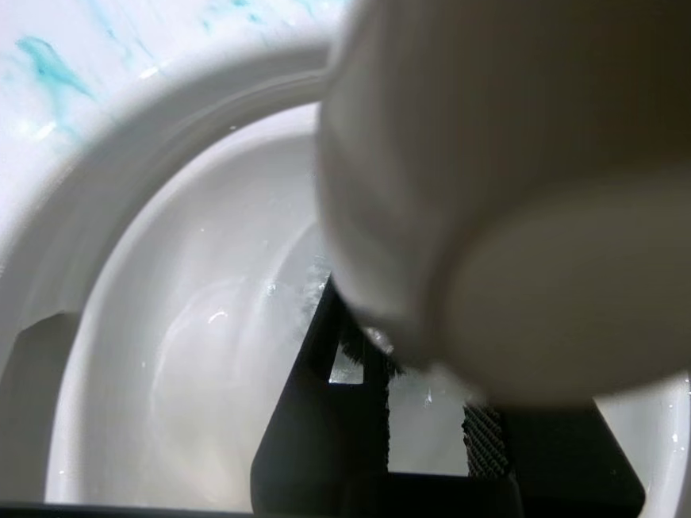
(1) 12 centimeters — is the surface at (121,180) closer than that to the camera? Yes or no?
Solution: No
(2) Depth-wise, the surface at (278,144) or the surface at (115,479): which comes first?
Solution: The surface at (278,144)
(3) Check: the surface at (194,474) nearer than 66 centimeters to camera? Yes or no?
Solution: Yes
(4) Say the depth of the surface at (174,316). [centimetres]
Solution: 28.1 centimeters
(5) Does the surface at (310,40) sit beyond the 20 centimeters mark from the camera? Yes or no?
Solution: No
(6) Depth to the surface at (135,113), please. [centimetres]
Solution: 16.9 centimeters
